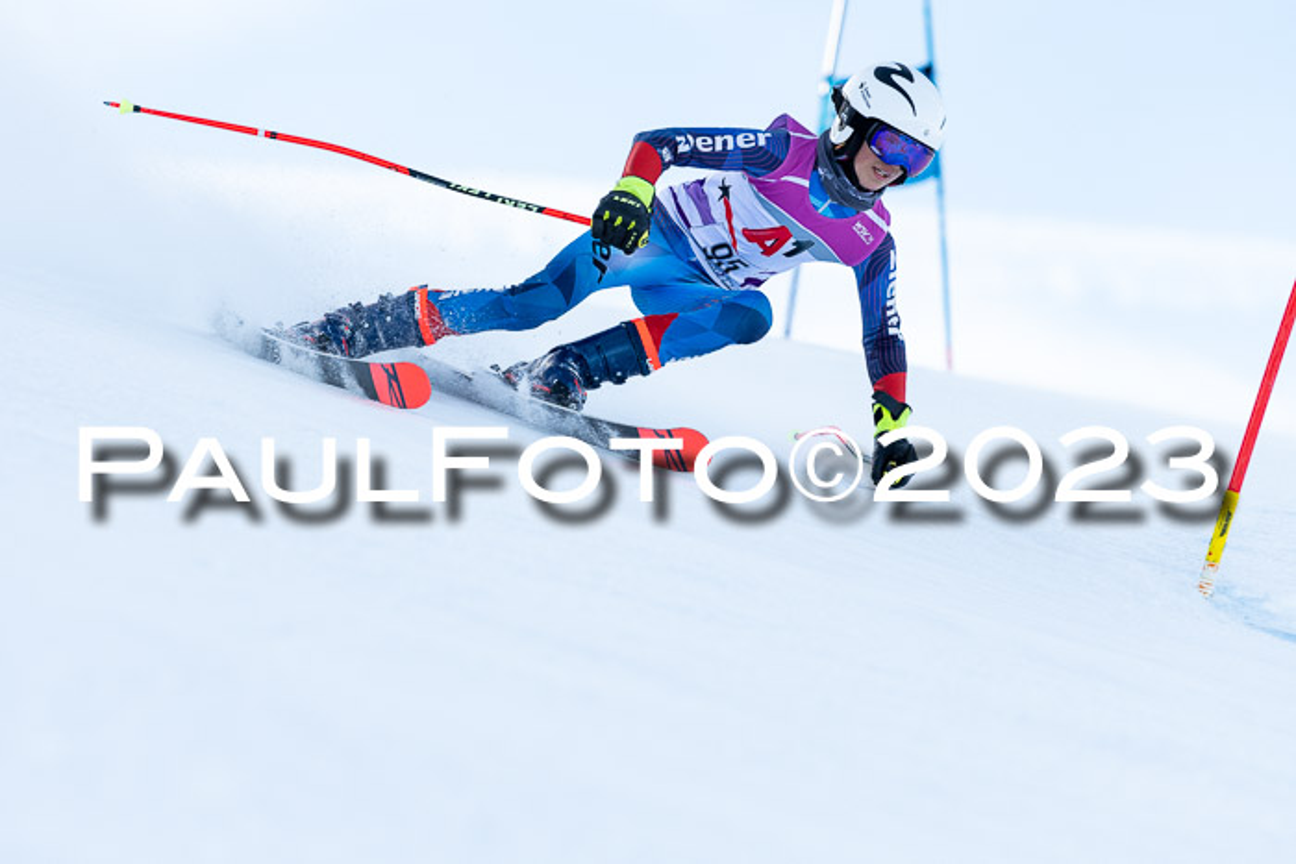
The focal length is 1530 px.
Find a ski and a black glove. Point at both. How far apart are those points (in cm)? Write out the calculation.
Ski: at (560, 417), depth ≈ 376.6 cm
Black glove: at (897, 448), depth ≈ 365.6 cm
Gap across the image ≈ 81.6 cm
Depth gap = 376.6 - 365.6 = 11.0 cm
Straight-line distance = √(gap across the image² + depth gap²) = √(81.6² + 11.0²) = 82.3 cm
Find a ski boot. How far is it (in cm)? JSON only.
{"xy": [373, 326], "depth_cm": 384.8}
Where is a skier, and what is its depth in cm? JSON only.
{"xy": [706, 252], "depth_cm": 387.1}
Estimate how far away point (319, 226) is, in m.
4.646
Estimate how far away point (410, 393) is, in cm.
344.6
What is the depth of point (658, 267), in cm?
391.8
